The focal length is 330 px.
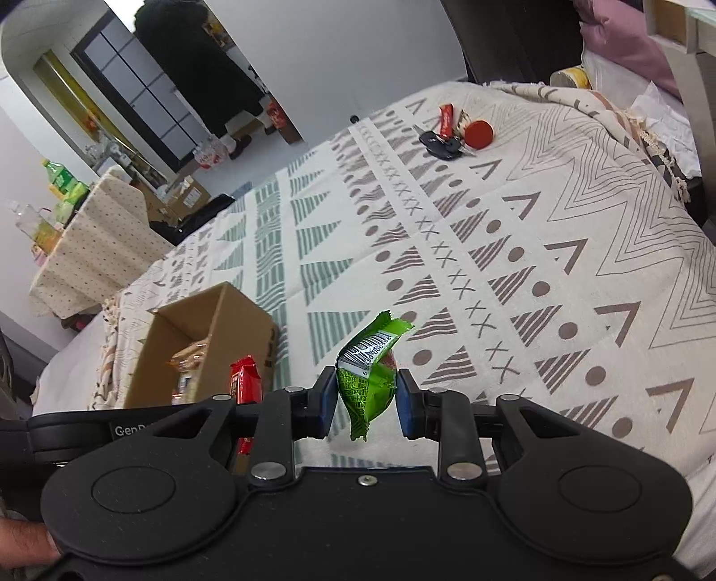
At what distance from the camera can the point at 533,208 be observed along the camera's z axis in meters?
0.321

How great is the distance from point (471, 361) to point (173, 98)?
134.74 inches

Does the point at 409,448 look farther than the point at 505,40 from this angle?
No

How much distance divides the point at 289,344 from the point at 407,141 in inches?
14.18

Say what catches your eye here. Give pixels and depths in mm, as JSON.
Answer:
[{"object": "green snack packet", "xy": [371, 366], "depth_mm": 131}]

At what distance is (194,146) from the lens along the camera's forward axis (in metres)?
2.815

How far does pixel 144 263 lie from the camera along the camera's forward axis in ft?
2.972

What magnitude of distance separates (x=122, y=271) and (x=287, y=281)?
799 mm

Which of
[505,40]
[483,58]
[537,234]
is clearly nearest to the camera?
[537,234]

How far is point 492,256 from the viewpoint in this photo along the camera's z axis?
317mm

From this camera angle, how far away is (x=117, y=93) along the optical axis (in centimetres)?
207.0

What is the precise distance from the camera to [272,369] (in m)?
0.357

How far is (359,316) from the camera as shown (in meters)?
0.353

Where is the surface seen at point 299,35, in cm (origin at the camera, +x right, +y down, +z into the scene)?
(-29.6, -113.1, 111.1)

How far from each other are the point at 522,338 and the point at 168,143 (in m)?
3.593

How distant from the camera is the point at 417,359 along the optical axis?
0.961 ft

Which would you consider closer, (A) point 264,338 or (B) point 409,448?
(B) point 409,448

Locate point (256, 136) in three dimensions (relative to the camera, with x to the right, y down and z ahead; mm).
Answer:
(-863, -1224, 2296)
